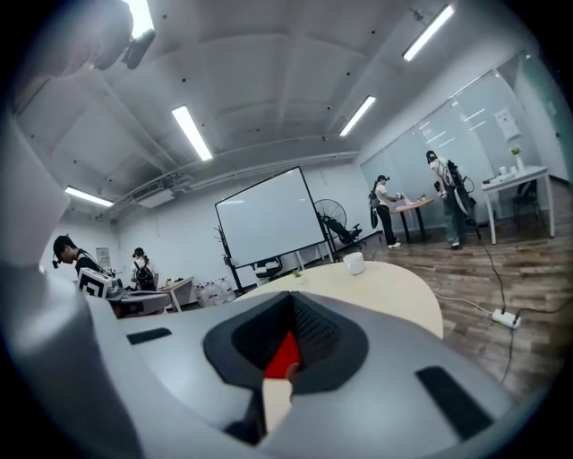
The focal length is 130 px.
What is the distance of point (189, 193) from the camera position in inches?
123.58

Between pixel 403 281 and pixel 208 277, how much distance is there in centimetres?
374.7

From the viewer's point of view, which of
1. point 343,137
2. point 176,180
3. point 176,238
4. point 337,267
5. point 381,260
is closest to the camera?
point 337,267

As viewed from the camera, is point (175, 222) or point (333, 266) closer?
point (333, 266)

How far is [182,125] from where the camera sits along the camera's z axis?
1223 millimetres

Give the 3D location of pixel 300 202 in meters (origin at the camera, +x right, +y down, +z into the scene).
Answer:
(0.096, -0.260, 1.461)

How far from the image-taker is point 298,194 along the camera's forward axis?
57.53 inches

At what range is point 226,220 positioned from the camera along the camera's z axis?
161.8 centimetres

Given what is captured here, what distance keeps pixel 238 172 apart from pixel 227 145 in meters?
0.992

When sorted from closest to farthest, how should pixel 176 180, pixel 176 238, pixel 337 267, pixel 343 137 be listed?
pixel 337 267, pixel 176 180, pixel 176 238, pixel 343 137

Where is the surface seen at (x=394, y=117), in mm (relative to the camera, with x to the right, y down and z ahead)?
(2505, -2635, 2265)

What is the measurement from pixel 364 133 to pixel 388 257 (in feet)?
11.862

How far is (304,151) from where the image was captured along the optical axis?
3.708 meters

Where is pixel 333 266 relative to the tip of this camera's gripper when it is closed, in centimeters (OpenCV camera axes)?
(28.5, 21.8, 74.7)

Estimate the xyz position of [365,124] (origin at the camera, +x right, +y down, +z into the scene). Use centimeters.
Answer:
(218.1, -299.7, 312.0)

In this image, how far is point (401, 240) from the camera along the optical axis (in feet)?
8.612

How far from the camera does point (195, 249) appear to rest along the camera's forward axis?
2989 millimetres

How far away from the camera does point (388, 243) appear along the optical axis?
103.66 inches

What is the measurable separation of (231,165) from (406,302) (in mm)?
4045

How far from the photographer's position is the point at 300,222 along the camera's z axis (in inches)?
57.89

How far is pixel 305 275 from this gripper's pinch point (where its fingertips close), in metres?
0.818

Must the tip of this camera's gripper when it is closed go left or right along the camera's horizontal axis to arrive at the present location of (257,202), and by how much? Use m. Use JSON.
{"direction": "left", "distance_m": 0.395}

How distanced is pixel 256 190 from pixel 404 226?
3067 mm

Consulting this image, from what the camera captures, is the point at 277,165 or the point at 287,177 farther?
the point at 277,165

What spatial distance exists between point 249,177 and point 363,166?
11.782 ft

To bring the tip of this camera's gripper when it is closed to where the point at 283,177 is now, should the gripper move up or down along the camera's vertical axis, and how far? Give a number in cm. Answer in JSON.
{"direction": "up", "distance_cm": 59.7}

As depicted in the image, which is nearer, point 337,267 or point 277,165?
point 337,267
